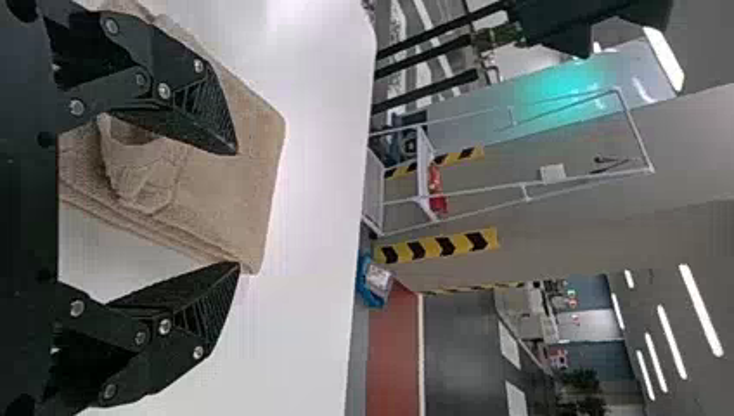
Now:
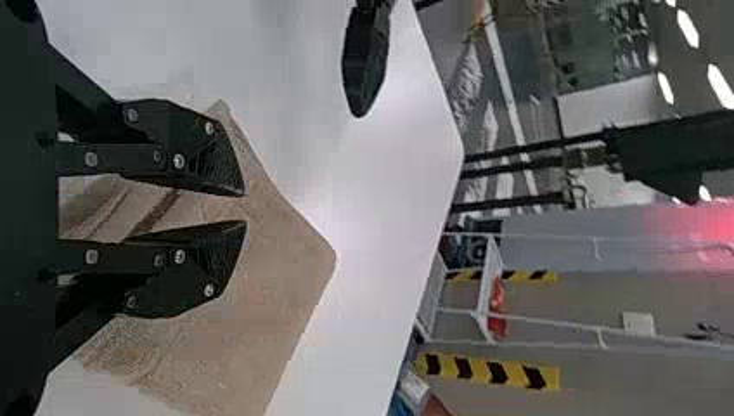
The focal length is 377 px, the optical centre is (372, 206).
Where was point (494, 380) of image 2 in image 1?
[444, 252]
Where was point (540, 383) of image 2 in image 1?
[483, 244]
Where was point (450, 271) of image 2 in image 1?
[388, 168]
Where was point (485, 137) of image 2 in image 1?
[395, 32]
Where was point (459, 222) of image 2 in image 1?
[387, 122]
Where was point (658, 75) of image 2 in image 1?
out of view
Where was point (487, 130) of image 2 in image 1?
[395, 25]
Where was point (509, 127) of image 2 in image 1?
[417, 16]
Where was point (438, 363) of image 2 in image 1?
[394, 251]
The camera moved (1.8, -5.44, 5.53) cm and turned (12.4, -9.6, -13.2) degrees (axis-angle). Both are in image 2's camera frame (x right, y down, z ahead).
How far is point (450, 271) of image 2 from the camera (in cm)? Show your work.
Match in image 1: (388, 168)
Lens distortion: small
Corrected for the turn = (388, 168) rotated by (-12.4, 9.6, 13.2) degrees = (451, 262)
Parallax in y = 262 - 271 = -9 px, too small to triangulate
Depth by eye: about 264.6 cm
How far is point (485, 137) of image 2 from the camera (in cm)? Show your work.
Match in image 1: (395, 32)
Lens distortion: small
Corrected for the turn = (395, 32) rotated by (-12.4, 9.6, 13.2) degrees = (484, 135)
Parallax in y = 135 - 137 = -2 px, too small to triangulate
Depth by eye: about 423.9 cm
